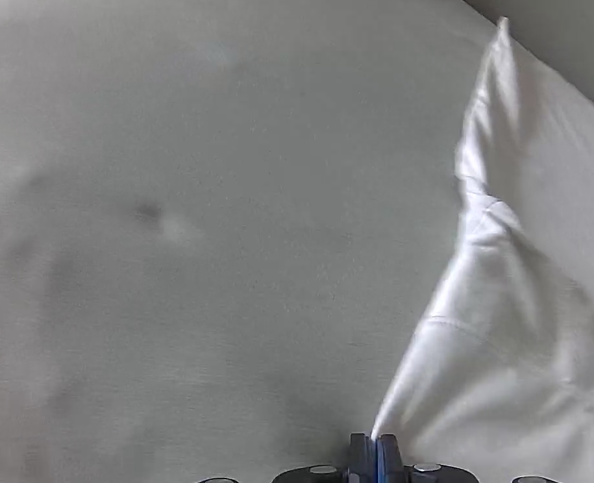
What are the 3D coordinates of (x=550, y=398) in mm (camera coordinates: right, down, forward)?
(110, 67, 181)

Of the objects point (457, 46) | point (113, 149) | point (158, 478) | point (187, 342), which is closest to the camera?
point (158, 478)

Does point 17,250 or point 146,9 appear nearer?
point 17,250

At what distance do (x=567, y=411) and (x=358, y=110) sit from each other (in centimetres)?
18.7

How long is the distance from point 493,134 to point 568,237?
0.282 ft

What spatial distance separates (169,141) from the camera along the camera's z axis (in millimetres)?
198

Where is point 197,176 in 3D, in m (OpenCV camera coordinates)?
(-0.041, -0.027, 0.193)

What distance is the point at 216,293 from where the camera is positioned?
16.7 centimetres

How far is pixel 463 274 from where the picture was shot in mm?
198

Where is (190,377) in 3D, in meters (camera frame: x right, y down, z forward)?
(-0.035, 0.042, 0.147)

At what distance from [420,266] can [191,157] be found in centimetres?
10.9

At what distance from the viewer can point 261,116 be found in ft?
0.744

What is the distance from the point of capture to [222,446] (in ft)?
0.451

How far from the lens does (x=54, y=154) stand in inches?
6.90

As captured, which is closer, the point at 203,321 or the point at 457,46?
the point at 203,321

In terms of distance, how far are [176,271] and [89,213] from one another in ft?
0.134

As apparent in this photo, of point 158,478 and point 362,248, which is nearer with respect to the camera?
point 158,478

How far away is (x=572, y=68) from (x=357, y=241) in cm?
44.9

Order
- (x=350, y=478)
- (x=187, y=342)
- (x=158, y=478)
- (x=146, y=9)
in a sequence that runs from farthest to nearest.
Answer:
(x=146, y=9) > (x=187, y=342) > (x=158, y=478) > (x=350, y=478)

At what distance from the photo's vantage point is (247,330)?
16.3 cm

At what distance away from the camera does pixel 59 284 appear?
0.150 meters

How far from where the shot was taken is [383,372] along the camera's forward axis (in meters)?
0.169

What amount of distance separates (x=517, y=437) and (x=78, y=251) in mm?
178
